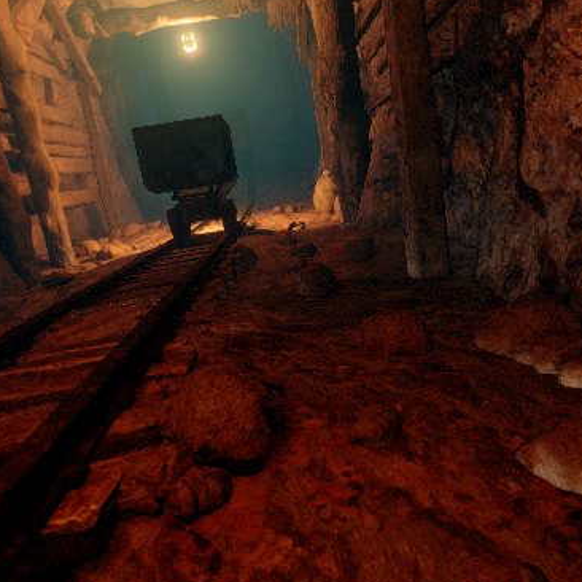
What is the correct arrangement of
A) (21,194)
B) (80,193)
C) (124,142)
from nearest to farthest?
(21,194) < (80,193) < (124,142)

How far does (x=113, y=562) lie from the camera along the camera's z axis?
1102 mm

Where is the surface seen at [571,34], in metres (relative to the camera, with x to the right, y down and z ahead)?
(1.27, -1.16, 2.27)

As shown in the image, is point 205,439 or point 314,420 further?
point 314,420

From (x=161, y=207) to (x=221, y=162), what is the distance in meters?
7.27

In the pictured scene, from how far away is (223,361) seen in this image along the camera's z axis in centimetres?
197

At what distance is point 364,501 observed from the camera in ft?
3.95

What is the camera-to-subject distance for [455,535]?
1136mm

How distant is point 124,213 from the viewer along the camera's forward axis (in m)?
11.2

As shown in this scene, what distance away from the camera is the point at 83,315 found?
294 cm

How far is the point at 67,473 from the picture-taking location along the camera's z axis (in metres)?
1.15

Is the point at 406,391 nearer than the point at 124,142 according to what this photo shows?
Yes

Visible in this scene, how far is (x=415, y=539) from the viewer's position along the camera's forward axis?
111cm

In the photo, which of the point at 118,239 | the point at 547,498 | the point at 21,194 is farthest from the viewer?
the point at 118,239

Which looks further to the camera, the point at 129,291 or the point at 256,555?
the point at 129,291

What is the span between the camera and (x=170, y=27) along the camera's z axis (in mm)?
18635

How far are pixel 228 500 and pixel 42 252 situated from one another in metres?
8.42

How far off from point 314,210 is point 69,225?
15.3 ft

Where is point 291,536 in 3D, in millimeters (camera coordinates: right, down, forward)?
(3, 545, 1136)

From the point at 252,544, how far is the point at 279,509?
0.33 feet

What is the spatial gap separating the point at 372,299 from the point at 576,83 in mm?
1528

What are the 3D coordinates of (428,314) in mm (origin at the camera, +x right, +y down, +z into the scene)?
(746, 123, 2741)

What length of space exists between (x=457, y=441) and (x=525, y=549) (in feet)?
1.12
